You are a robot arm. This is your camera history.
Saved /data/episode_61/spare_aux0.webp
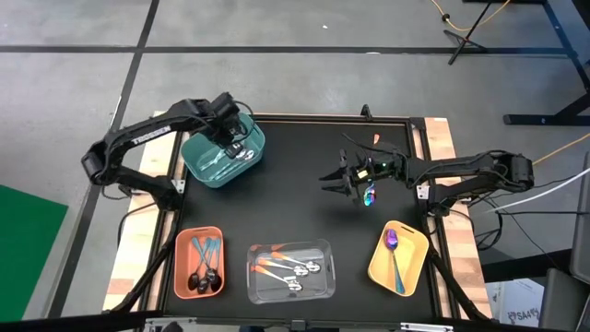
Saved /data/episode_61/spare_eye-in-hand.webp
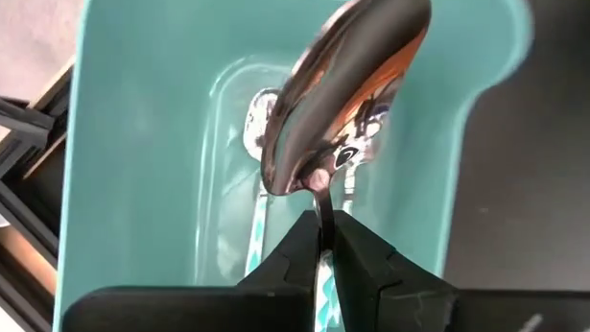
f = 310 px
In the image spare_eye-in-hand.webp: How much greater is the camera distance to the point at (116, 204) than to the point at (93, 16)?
3.4 cm.

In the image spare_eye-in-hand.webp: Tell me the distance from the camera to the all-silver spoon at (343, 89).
8.3 cm.

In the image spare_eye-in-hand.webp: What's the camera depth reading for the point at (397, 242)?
22.8 cm.

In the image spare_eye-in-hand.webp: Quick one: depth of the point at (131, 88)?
16.6 cm.

